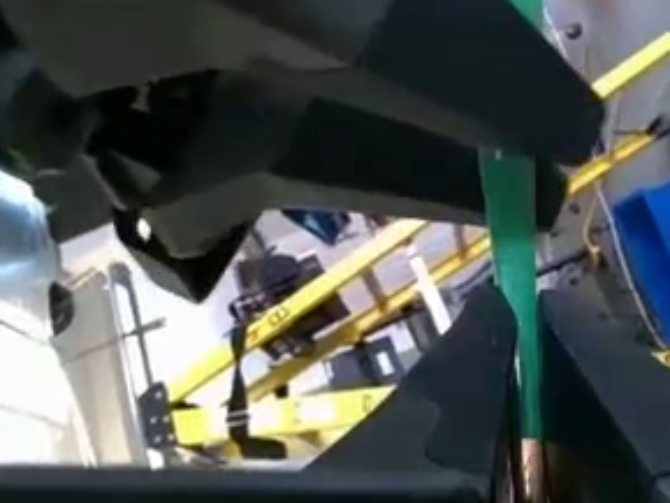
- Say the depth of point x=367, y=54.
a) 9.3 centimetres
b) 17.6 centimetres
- a
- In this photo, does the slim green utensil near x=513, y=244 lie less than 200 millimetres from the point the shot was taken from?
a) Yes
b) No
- a
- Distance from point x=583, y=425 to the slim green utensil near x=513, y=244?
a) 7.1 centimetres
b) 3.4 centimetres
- b
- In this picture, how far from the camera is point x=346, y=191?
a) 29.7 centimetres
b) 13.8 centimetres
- b
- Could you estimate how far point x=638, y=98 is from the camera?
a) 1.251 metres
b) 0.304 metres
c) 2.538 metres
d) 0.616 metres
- c
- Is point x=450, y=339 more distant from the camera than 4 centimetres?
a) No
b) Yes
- b
